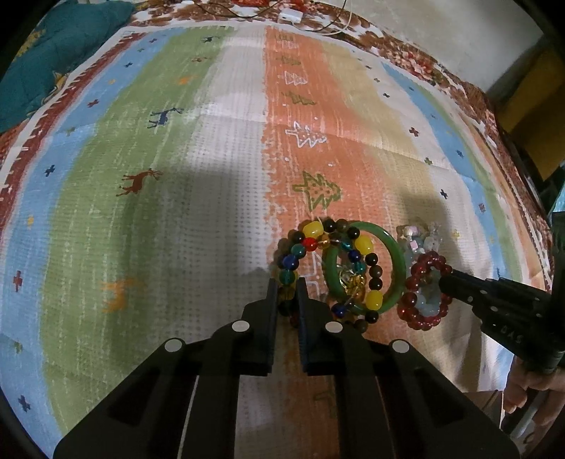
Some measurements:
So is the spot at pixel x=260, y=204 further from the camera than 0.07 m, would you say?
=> yes
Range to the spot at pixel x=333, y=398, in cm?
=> 11.0 cm, roughly.
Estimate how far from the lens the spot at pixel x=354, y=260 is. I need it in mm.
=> Approximately 144 mm.
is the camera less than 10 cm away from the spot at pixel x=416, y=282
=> no
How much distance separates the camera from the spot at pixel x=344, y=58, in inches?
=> Estimated at 13.6 in.
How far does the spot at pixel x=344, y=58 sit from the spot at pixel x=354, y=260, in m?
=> Somewhere around 0.454 m.
